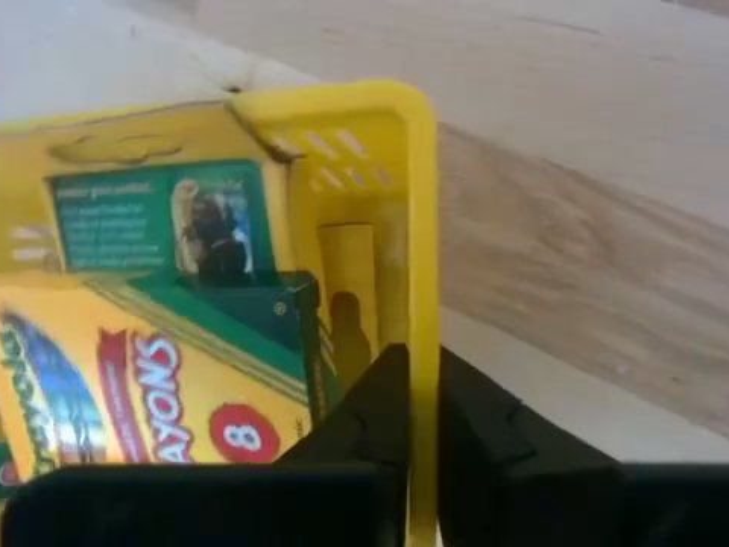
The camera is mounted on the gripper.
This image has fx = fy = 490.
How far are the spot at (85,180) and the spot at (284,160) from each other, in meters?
About 0.049 meters
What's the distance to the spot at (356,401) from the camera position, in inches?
About 3.0 inches
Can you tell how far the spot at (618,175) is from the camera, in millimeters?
About 123 millimeters
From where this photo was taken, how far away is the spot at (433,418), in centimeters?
About 8.5 centimeters
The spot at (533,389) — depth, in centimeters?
About 13.3 centimeters
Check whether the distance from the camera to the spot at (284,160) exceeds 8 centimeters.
Yep
